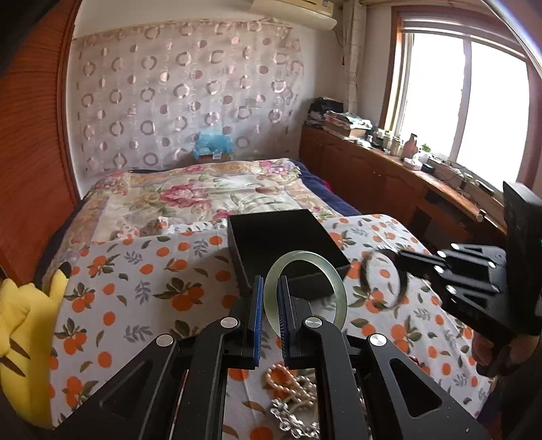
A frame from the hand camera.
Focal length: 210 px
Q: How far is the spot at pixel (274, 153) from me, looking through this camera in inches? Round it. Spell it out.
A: Eighty-five inches
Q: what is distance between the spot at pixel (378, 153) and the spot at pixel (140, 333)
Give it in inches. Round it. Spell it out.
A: Sixty-seven inches
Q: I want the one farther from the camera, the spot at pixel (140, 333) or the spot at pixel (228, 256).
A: The spot at pixel (228, 256)
